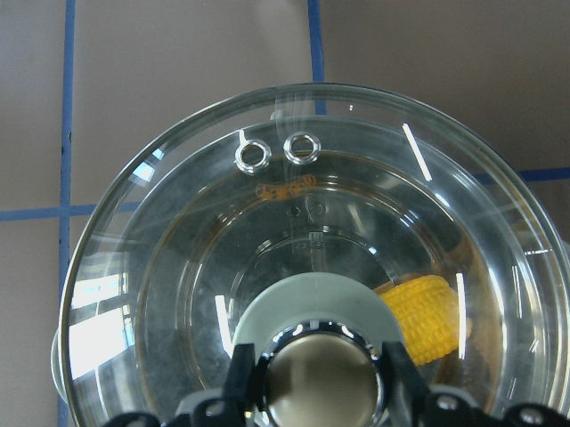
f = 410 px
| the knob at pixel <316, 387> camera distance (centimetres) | 14.6 |
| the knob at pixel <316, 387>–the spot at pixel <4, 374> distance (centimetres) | 35.8 |
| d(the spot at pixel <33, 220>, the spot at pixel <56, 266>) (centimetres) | 5.1 |
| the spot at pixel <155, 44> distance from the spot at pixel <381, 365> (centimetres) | 37.0 |
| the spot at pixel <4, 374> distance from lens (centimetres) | 36.8 |
